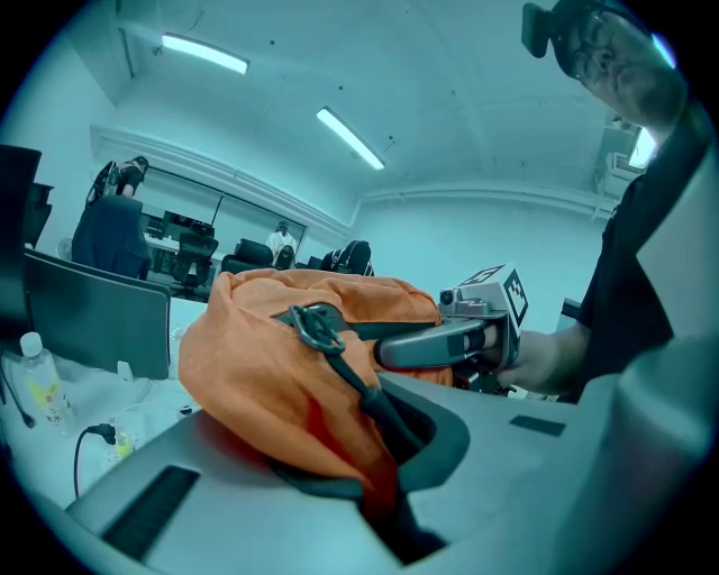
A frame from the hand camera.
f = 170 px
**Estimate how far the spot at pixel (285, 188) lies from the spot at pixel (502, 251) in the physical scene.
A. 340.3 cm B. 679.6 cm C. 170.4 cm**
A.

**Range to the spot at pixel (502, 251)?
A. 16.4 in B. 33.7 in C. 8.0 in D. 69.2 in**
D.

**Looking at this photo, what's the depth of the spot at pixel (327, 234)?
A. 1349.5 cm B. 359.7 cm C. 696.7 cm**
B.

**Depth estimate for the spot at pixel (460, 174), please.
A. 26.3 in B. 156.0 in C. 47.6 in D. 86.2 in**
D.

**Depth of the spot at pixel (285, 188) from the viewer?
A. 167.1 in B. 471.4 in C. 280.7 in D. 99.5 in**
D.

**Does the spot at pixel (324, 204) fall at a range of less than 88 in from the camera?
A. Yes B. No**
B.

